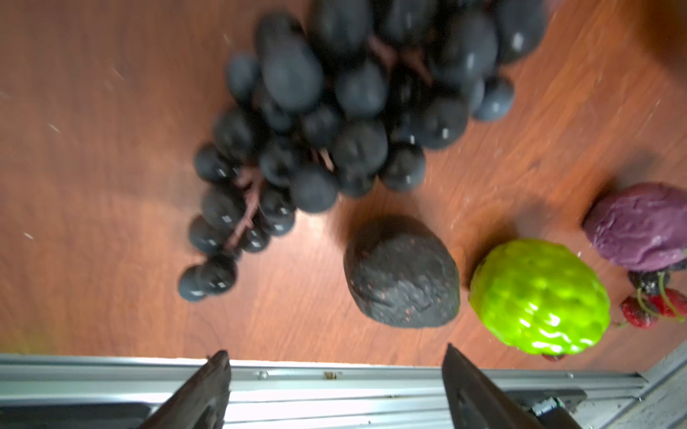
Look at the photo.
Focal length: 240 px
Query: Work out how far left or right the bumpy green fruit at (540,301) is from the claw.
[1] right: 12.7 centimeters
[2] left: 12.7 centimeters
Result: [1] right: 12.7 centimeters
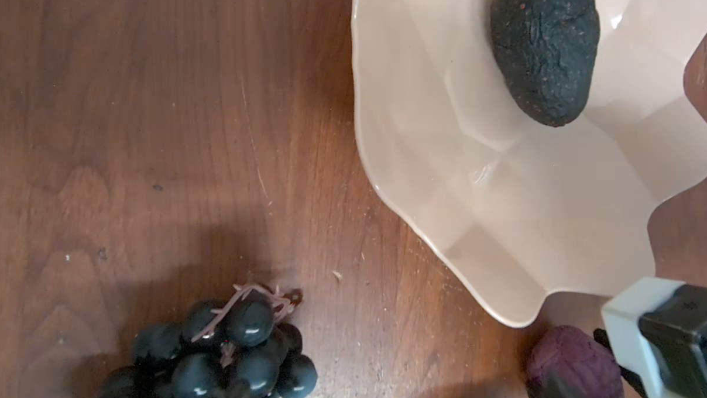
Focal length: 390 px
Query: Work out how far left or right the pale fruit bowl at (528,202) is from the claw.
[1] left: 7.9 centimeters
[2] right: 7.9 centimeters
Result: [2] right: 7.9 centimeters
